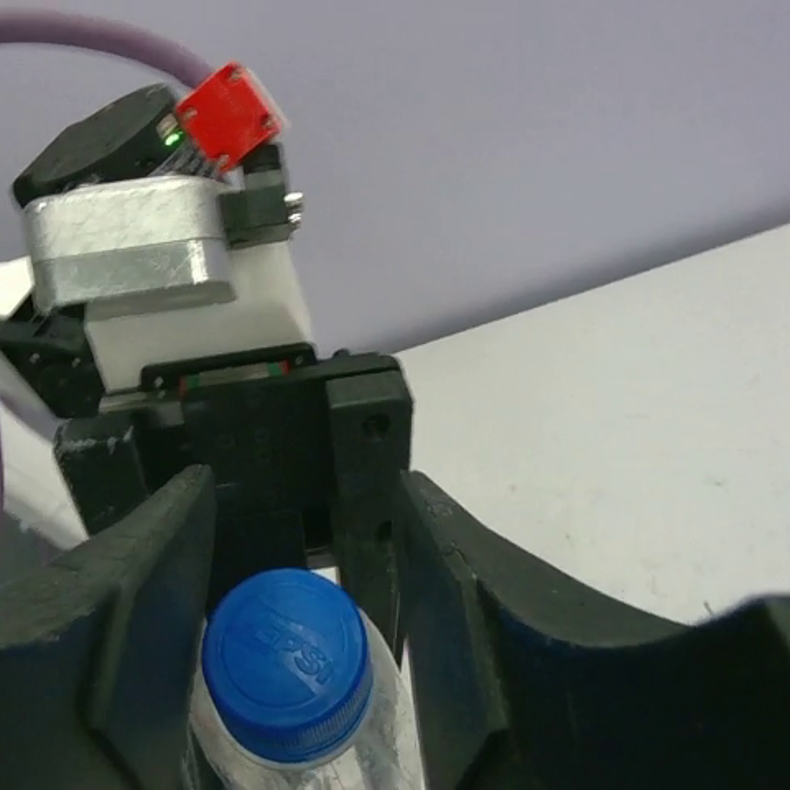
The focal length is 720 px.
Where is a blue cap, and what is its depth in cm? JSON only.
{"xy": [283, 654], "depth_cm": 12.1}
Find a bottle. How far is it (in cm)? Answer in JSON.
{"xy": [303, 723], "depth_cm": 11.5}
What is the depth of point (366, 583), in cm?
20.0
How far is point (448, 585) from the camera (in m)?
0.09
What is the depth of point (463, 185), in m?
0.73
